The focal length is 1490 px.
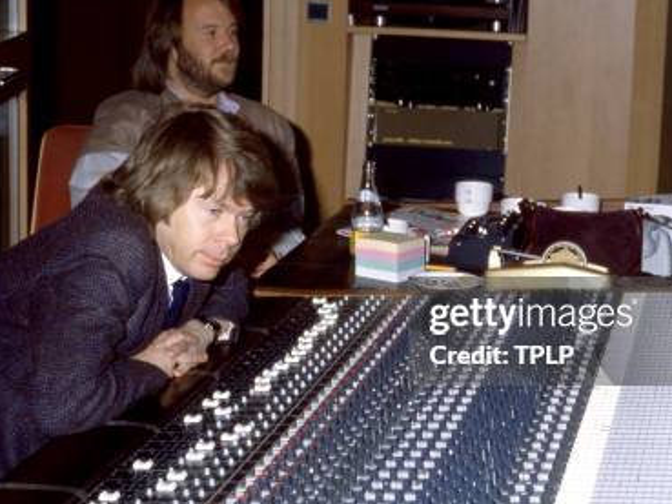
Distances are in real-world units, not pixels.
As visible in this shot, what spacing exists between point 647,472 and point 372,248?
1.09m

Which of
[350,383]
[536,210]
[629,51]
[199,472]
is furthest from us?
[629,51]

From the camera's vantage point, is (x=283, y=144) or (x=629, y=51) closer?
(x=283, y=144)

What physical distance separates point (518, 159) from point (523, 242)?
7.60 feet

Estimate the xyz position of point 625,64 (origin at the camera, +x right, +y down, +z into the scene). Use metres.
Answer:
(0.94, -0.61, 4.84)

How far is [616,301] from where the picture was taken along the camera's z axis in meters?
2.28

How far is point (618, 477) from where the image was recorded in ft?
4.88

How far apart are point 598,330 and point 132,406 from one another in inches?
27.6

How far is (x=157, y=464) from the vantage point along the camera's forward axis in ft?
4.98

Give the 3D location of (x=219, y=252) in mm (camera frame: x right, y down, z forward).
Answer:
(-168, 0, 2139)

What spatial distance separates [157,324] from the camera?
7.02 ft

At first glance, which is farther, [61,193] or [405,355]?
[61,193]

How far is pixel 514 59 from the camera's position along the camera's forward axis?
16.5 ft

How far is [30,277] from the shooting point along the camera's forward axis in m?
2.05

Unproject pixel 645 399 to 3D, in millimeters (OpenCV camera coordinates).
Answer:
(365, 174, 1767)

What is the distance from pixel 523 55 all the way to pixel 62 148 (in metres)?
2.01

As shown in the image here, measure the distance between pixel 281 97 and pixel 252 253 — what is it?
163 cm

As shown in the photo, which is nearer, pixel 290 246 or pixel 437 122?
pixel 290 246

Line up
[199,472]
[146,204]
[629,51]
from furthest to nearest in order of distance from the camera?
[629,51] → [146,204] → [199,472]

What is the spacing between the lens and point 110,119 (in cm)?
349

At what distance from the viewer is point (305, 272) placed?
2627 millimetres

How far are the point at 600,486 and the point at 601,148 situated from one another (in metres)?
3.58

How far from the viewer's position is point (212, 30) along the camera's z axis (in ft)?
12.0
